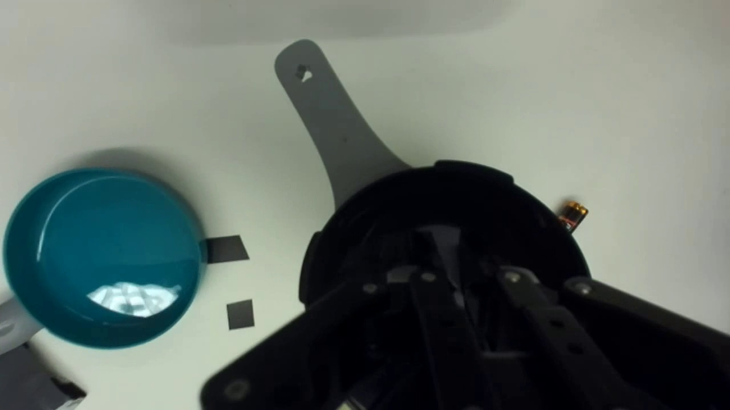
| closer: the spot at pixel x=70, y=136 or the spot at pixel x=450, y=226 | the spot at pixel x=450, y=226 |
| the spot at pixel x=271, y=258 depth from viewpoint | 29.0cm |
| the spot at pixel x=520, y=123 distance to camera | 28.9cm |
